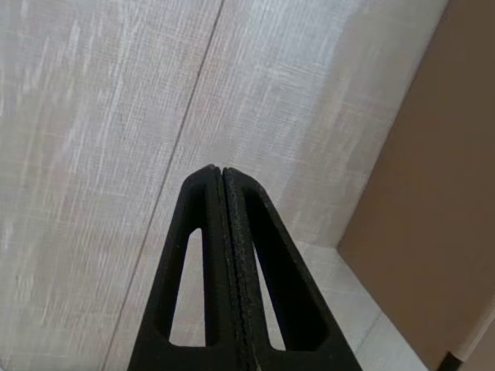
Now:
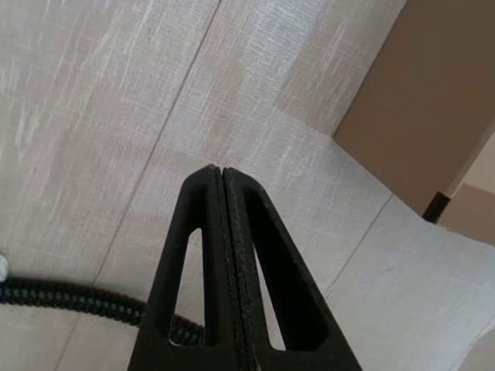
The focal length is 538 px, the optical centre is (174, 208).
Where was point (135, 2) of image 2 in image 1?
[100, 90]
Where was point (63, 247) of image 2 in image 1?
[60, 346]
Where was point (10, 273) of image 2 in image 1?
out of view
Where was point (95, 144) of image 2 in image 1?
[79, 241]
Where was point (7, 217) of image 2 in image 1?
out of view
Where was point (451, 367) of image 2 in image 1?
out of view
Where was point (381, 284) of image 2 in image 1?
hidden
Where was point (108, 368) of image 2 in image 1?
out of view
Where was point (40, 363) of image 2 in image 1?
out of view
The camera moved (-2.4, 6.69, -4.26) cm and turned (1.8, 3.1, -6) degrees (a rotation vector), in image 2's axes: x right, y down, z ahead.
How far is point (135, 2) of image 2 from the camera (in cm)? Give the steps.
Same point in image 1: (100, 90)
Lens distortion: small
Corrected for the turn = (100, 90) rotated by (-1.8, -3.1, 6) degrees = (83, 98)
Parallax in y = 98 - 2 = 96 px
Pixels from centre = 98 - 208 = -110 px
Depth = (focal length × move down - pixels from centre × move ahead) / parallax = (538 × 6.69 - (-110) × (-4.26)) / 96 = (3599.22 - 468.6) / 96 = 3130.62 / 96 = 32.6 cm
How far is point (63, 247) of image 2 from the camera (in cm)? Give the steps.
Same point in image 1: (60, 346)
Lens distortion: small
Corrected for the turn = (60, 346) rotated by (-1.8, -3.1, 6) degrees = (13, 352)
Parallax in y = 352 - 247 = 105 px
Pixels from centre = 352 - 208 = 144 px
Depth = (focal length × move down - pixels from centre × move ahead) / parallax = (538 × 6.69 - 144 × (-4.26)) / 105 = (3599.22 - (-613.44)) / 105 = 4212.66 / 105 = 40.1 cm
